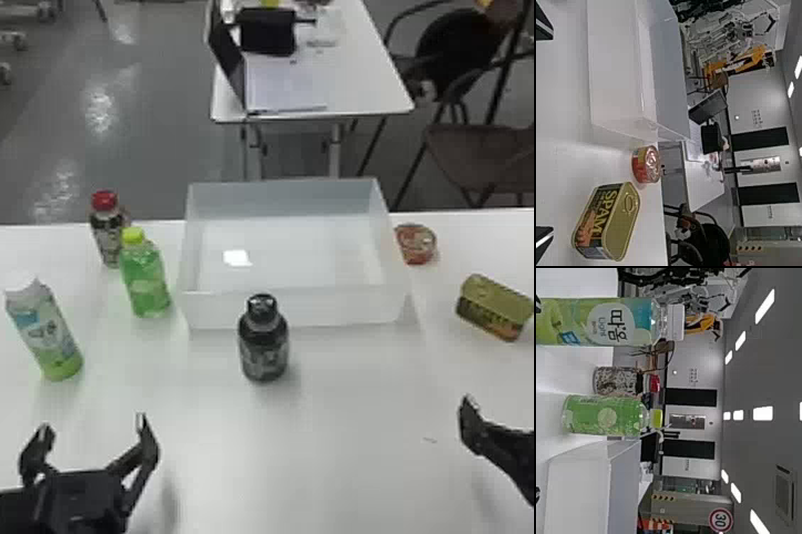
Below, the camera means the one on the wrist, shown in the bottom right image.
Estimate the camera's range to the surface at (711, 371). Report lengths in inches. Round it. Roughly 327 inches.
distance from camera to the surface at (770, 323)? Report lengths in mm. 5100 millimeters.
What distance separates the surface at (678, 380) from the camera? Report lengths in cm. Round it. Roughly 839 centimeters.
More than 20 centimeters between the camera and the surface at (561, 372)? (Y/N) Y.
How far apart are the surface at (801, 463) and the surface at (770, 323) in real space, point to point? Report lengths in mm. Close to 2977 millimeters.
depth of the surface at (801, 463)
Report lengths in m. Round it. About 3.57 meters.
